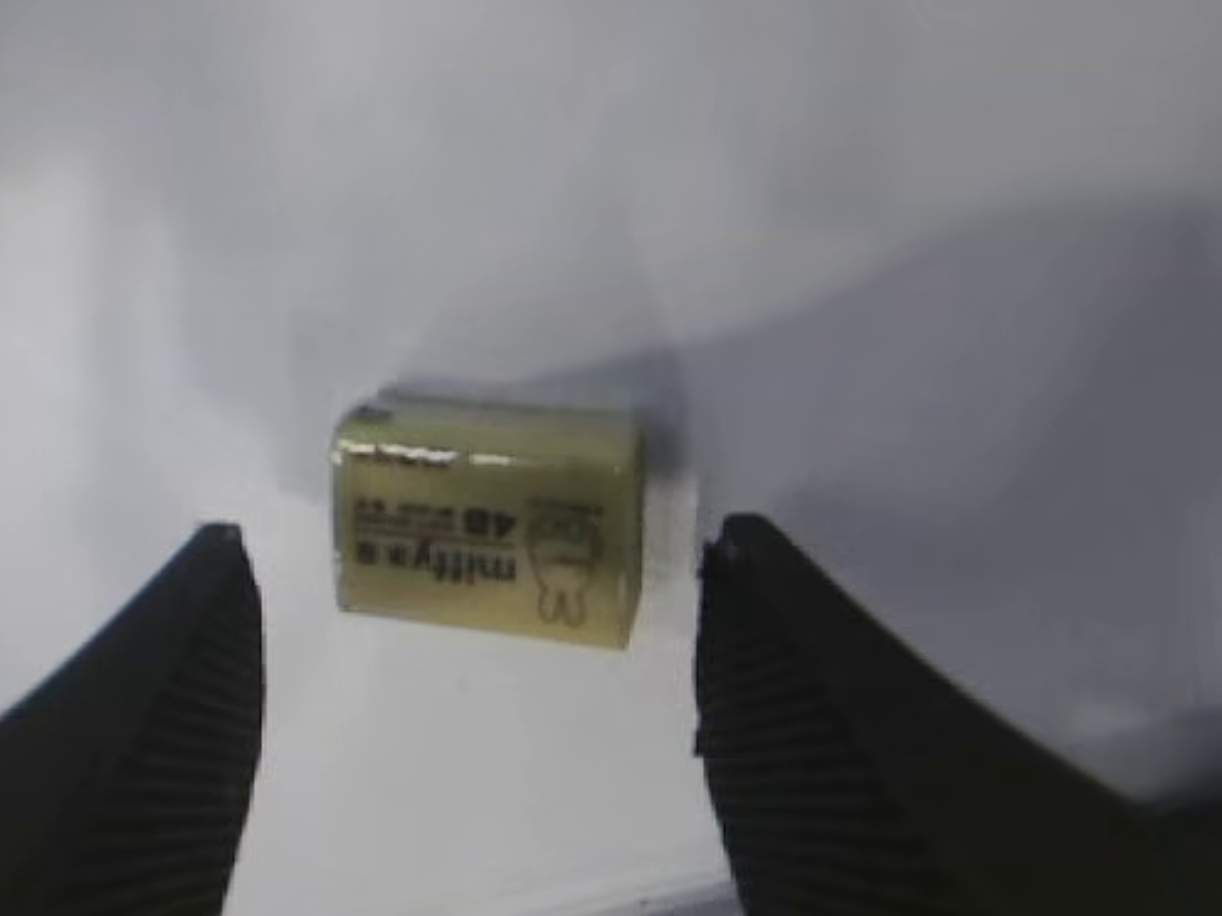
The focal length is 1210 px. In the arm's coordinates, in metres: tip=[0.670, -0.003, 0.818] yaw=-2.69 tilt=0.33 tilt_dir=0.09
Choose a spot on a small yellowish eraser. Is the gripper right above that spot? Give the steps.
Small yellowish eraser: pixel (492, 524)
Spot straight below the gripper: (469, 554)
Error right in the image ≈ 0.005 m
Error up in the image ≈ 0.008 m
Image right, in the arm's axes = (cos(yaw), sin(yaw)) = (cos(-2.69), sin(-2.69)) = (-0.900, -0.436)
Image up, in the arm's axes = (-sin(yaw), cos(yaw)) = (0.436, -0.900)
Move = error right · image right + error up · image up = 0.005 · (-0.900, -0.436) + 0.008 · (0.436, -0.900) = (-0.001, -0.009) m
Target = tip + move = (0.670, -0.003) + (-0.001, -0.009) = (0.669, -0.012) m
Distance to move = √((-0.001)² + (-0.009)²) = 0.009 m
Lined up (within 0.02 m)? 0.009 < 0.02, so yes
